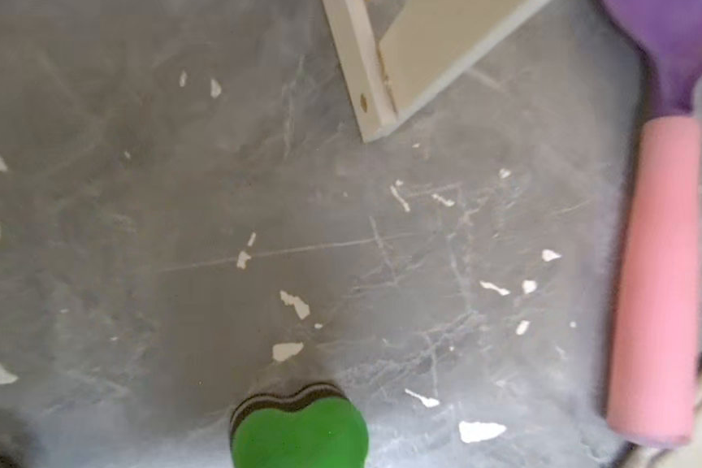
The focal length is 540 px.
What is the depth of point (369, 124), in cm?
16.9
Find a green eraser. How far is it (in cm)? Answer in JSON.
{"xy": [298, 448], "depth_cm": 15.3}
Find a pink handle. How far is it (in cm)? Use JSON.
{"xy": [651, 400], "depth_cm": 17.7}
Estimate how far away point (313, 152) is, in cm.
17.4
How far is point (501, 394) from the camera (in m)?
0.188
